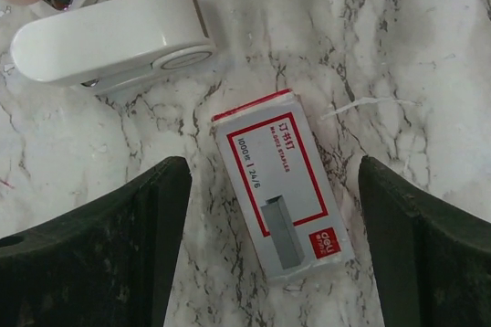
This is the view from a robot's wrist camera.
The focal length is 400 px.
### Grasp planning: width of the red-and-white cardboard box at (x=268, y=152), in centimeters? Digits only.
3.5

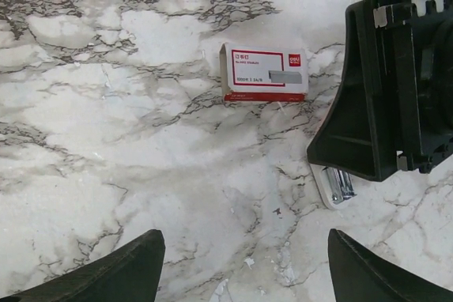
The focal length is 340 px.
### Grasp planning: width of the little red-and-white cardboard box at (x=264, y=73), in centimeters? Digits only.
4.0

